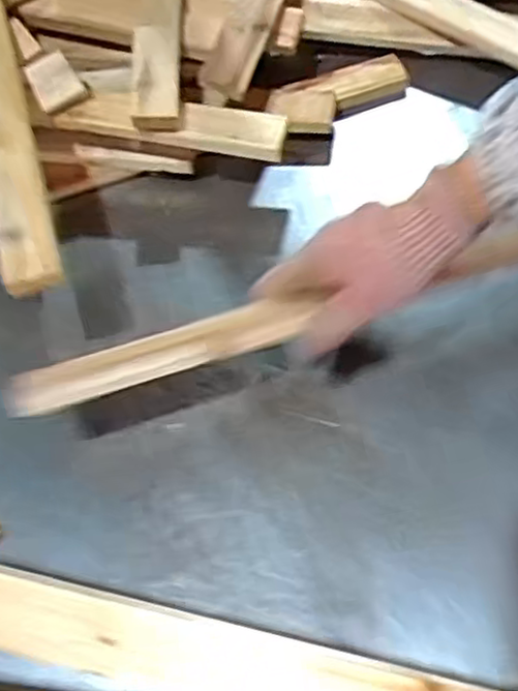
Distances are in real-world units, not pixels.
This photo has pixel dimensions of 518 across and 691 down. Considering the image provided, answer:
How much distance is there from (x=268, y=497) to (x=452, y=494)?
0.14 metres

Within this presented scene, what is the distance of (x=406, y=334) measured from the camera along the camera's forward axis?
59.5 cm

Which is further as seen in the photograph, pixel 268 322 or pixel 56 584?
pixel 268 322

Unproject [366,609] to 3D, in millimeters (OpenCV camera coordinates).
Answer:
(75, 185, 497)

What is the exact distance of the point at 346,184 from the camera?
666mm

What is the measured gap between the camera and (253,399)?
0.58 m

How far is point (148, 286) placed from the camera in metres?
0.65

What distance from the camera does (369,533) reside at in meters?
0.52

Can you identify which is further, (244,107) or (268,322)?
(244,107)

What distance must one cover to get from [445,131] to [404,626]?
1.461 feet

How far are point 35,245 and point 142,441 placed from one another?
0.17 m

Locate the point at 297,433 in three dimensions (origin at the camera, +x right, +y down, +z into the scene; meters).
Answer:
(0.030, 0.069, 0.562)

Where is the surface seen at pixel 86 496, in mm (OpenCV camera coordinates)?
(-132, 116, 561)

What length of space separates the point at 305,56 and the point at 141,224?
235 millimetres

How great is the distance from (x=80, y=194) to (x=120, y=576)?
36.7 cm

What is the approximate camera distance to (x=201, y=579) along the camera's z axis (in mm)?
519

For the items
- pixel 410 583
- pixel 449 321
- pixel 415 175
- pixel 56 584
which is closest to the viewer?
pixel 56 584

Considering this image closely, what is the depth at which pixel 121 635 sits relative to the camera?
1.251 feet

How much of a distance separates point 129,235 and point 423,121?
11.74 inches

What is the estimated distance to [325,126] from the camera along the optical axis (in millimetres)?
679

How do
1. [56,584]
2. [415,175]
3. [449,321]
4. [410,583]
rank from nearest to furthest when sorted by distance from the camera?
[56,584]
[410,583]
[449,321]
[415,175]

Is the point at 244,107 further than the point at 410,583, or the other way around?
the point at 244,107

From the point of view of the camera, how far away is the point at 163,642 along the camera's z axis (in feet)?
1.24
